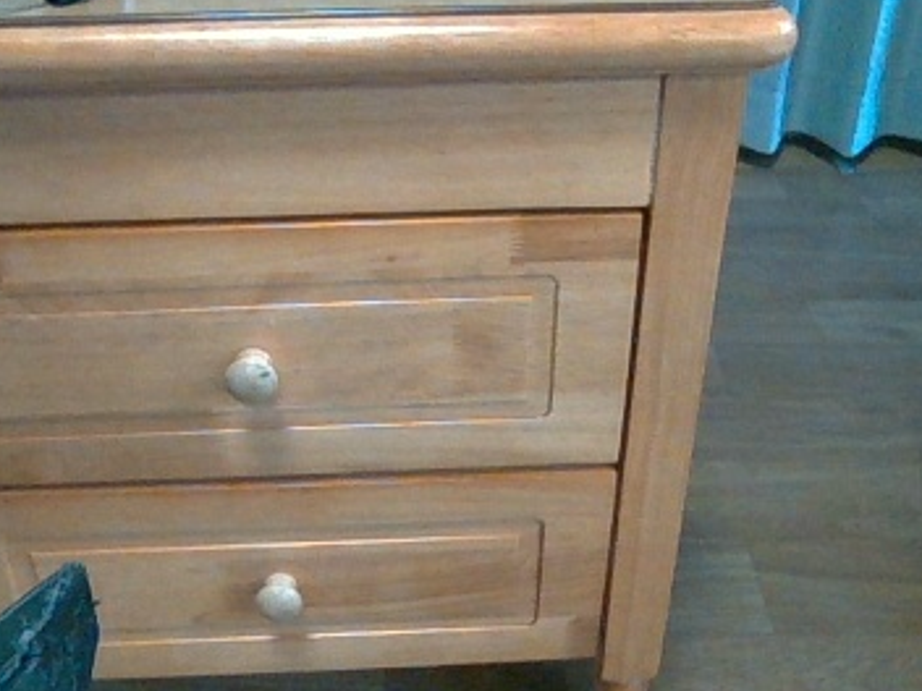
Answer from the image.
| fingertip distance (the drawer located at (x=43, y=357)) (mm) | 449 |
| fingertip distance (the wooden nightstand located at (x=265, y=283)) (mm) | 402 |
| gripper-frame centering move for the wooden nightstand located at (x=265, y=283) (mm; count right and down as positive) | (-82, 147) |
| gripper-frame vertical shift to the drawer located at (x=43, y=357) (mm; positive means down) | 184 |
